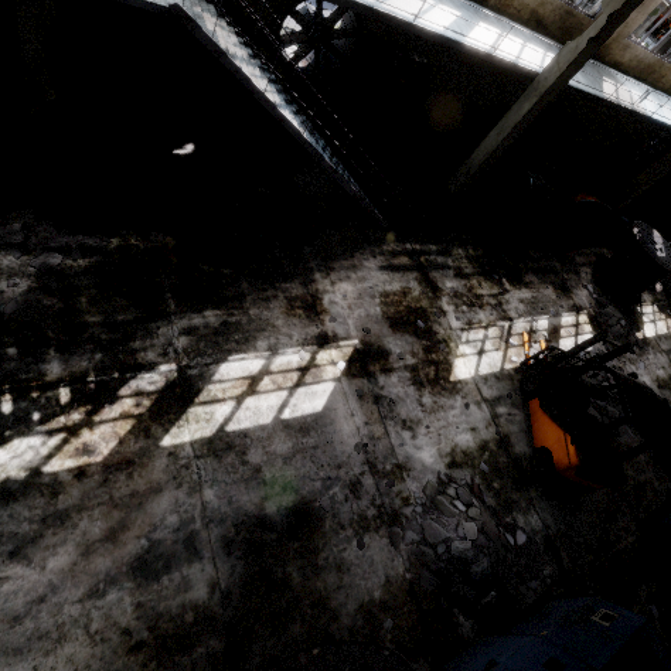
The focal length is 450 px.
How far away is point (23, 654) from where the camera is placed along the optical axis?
5.28 meters

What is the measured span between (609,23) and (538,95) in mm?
1901

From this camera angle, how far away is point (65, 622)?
552cm

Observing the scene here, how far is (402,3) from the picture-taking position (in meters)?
8.23

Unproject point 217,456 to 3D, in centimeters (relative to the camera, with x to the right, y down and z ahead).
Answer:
(-170, 173, 697)

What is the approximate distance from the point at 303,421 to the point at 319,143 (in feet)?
16.1

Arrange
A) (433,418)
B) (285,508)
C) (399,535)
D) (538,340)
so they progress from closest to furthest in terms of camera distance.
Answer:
(285,508)
(399,535)
(433,418)
(538,340)

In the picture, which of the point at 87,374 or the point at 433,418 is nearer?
the point at 87,374

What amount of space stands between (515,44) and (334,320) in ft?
27.4

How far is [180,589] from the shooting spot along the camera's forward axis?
608 centimetres

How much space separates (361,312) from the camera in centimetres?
949

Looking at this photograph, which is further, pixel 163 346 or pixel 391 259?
pixel 391 259

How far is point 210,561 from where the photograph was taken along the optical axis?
6.34 meters

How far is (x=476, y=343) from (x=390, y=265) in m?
2.75

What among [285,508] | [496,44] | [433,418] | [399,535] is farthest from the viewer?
[496,44]

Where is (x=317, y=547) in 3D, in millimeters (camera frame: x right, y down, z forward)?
(-229, 3049, 6986)

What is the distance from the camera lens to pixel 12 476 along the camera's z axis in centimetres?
589

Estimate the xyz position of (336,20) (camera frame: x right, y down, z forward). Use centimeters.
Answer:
(2, -741, 998)

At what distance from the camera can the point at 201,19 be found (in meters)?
5.45

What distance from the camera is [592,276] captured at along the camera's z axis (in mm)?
14717

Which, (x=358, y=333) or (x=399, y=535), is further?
(x=358, y=333)

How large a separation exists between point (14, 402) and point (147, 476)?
1.92m

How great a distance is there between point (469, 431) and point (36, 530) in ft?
23.3
